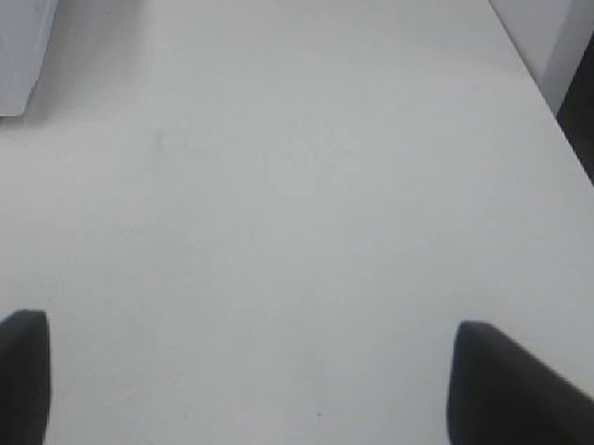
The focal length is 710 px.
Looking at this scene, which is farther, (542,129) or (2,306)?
(542,129)

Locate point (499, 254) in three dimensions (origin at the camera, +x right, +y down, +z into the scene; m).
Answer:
(0.128, 0.020, 0.460)

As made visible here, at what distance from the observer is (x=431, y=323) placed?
16.65 inches

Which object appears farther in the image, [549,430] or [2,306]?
[2,306]

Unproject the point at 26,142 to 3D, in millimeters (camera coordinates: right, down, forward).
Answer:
(-198, -59, 508)

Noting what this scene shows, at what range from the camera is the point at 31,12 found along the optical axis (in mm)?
518

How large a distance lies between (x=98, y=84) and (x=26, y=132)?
0.073m

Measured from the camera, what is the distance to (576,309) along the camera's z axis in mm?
436

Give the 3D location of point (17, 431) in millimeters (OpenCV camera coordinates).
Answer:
(-40, 30, 102)

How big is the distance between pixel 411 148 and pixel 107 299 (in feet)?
0.799

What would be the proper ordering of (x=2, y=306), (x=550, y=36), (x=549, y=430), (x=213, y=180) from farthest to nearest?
(x=550, y=36) > (x=213, y=180) > (x=2, y=306) > (x=549, y=430)

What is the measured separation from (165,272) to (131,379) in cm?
7.3

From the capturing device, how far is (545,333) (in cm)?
42.3

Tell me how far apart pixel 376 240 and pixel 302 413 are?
13.0 cm

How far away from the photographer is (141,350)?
0.400 m

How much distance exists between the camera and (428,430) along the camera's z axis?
0.380 metres

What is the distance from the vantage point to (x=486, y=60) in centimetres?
59.9

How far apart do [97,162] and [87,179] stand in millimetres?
17

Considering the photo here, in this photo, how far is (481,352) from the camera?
112mm

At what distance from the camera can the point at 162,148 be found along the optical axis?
0.509 m

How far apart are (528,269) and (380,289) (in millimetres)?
94

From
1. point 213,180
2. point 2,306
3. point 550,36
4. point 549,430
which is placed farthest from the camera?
point 550,36

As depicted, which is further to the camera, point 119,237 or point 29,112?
point 29,112
